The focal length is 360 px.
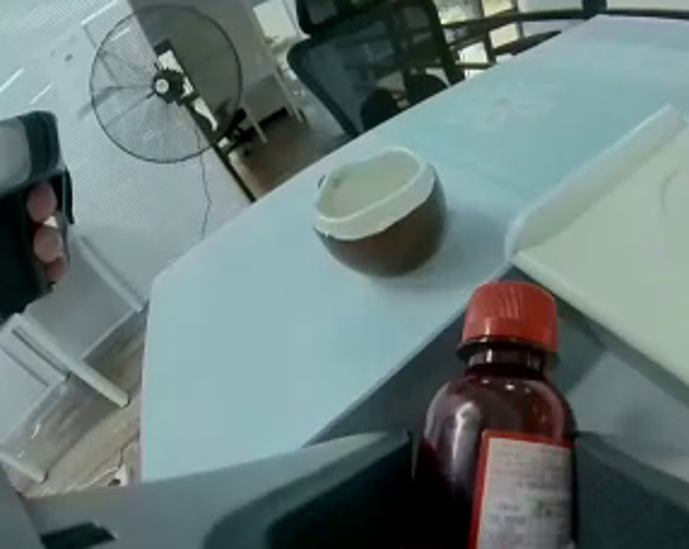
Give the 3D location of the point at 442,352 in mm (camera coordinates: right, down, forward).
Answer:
(42, 36, 158)

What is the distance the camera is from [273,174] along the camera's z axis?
3304 mm

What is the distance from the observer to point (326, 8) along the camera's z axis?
3.572ft

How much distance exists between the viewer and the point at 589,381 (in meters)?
0.146

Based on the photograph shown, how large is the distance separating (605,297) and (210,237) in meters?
0.533

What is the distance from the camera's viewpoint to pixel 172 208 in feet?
7.336

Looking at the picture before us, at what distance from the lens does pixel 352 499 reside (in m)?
0.078

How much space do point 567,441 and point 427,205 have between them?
191mm

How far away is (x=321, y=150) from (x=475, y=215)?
304.5 cm

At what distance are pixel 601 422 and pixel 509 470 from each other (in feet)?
0.326

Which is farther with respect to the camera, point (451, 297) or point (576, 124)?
point (576, 124)

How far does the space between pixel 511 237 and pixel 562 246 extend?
0.89 inches

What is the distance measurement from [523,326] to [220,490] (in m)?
0.084

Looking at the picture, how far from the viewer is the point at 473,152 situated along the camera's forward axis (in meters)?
0.367

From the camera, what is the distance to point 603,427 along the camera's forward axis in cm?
13.1

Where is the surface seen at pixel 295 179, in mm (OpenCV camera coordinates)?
(-76, -138, 551)

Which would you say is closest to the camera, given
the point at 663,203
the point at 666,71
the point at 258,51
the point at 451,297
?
the point at 663,203

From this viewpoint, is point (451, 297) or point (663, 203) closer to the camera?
point (663, 203)

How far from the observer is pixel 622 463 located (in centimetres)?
5.7

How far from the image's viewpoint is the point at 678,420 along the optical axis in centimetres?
10.8

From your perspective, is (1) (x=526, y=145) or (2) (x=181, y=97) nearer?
(1) (x=526, y=145)

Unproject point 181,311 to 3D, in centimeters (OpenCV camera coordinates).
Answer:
(-18.8, 4.3, 43.8)

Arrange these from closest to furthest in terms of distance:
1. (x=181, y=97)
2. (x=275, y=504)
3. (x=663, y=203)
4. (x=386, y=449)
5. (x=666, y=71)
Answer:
(x=275, y=504), (x=386, y=449), (x=663, y=203), (x=666, y=71), (x=181, y=97)
